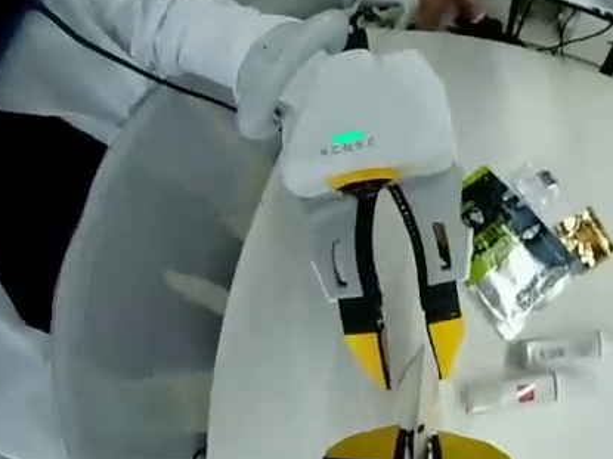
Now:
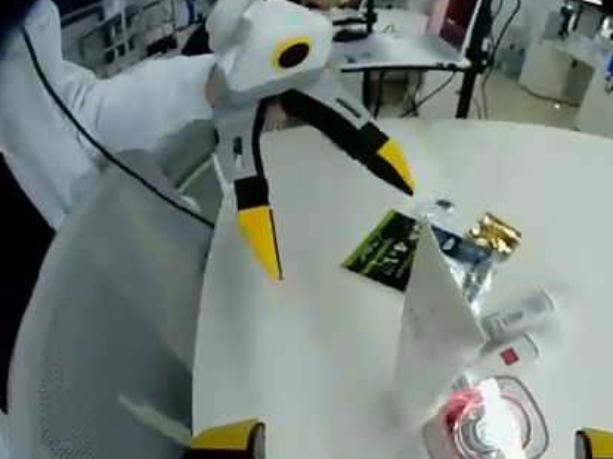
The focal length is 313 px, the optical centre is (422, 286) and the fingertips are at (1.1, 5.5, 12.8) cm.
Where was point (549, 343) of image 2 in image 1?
[577, 389]
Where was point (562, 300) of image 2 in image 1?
out of view
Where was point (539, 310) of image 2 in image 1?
[583, 354]
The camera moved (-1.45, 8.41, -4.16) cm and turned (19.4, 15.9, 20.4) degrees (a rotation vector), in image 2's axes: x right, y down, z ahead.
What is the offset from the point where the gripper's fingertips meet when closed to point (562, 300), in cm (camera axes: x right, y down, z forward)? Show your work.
In image 1: out of view, so can't triangulate
Depth by eye ≈ 32.8 cm
Right of the camera ≈ 15.7 cm
Down from the camera ≈ 1.5 cm
Offset = (right, down, depth) − fingertips = (15.7, 1.5, 32.8) − (1.1, 5.5, 12.8) = (14.6, -4.0, 20.0) cm
Would the fingertips close on that exact spot? no
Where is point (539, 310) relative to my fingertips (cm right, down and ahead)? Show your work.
In image 1: (583, 354)
Lens distortion: significant, but it mostly cancels in the depth
Corrected for the turn = (583, 354) rotated by (-19.4, -15.9, -20.4) degrees = (528, 413)
Shift in y = 413 − 310 = 103 px
Pixels from centre = 413 − 286 = 127 px
Depth = (focal length × move down − pixels from centre × move ahead) ÷ shift = (313 × 8.41 − 127 × (-4.16)) ÷ 103 = (2632.33 − (-528.32)) ÷ 103 = 3160.65 ÷ 103 = 30.7 cm
Right of the camera ≈ 12.1 cm
Down from the camera ≈ 2.5 cm
Offset = (right, down, depth) − fingertips = (12.1, 2.5, 30.7) − (1.1, 5.5, 12.8) = (11.0, -3.0, 17.9) cm
Would the fingertips close on that exact spot? no
